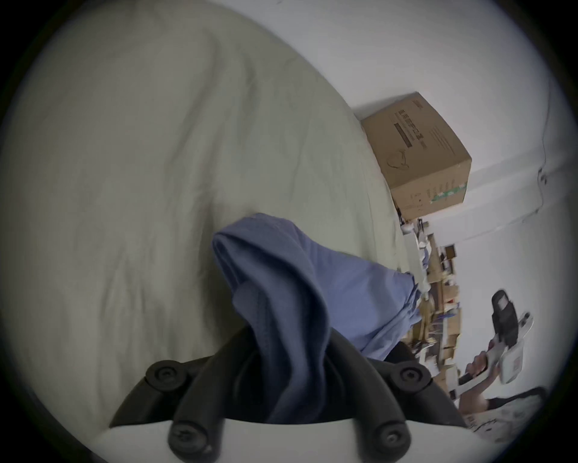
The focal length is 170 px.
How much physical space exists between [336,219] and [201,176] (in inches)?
6.80

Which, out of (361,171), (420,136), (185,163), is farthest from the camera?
(420,136)

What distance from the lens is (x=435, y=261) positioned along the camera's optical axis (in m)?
1.275

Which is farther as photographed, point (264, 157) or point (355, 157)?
point (355, 157)

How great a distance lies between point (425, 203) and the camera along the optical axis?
823 millimetres

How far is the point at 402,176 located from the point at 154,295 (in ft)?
3.082

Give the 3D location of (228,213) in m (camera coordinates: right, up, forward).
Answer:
(-0.042, 0.013, 0.113)

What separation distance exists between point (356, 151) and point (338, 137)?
0.430 feet

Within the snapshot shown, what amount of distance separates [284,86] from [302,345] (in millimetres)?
361

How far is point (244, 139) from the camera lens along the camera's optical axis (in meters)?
0.139

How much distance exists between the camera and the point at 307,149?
21.8cm

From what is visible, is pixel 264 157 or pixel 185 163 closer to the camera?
pixel 185 163

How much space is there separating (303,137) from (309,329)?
0.235 metres

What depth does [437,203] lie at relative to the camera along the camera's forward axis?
80.7 cm

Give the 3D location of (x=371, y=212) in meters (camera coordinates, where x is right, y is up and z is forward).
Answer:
(0.184, 0.043, 0.356)

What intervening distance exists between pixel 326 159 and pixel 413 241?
645 millimetres

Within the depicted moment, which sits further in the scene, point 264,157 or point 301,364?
point 264,157

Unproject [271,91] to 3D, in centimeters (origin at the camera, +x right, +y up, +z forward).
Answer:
(-2.7, 20.9, 19.8)

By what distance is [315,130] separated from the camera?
26.2 cm

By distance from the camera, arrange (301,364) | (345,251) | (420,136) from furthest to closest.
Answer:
(420,136) > (345,251) > (301,364)

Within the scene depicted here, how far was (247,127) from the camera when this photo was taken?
0.146 m

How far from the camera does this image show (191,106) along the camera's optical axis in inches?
4.09

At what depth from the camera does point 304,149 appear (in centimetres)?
21.3
